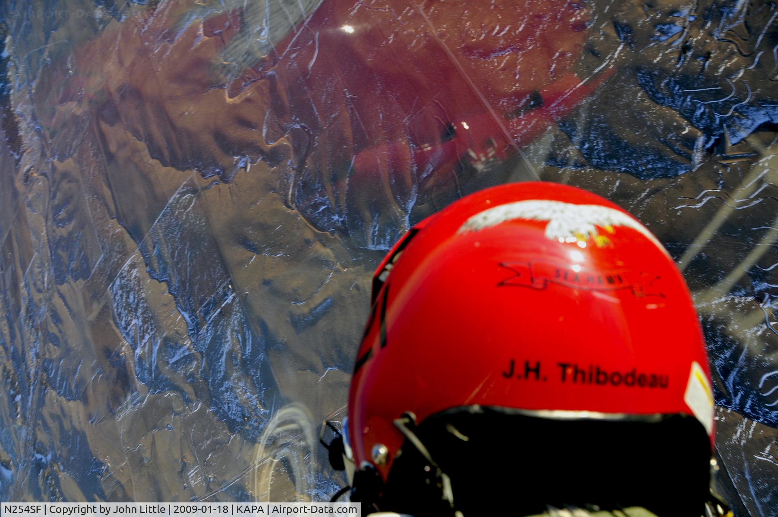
The helmet shell at (525, 316) appears at a camera distance of 57.7 cm.
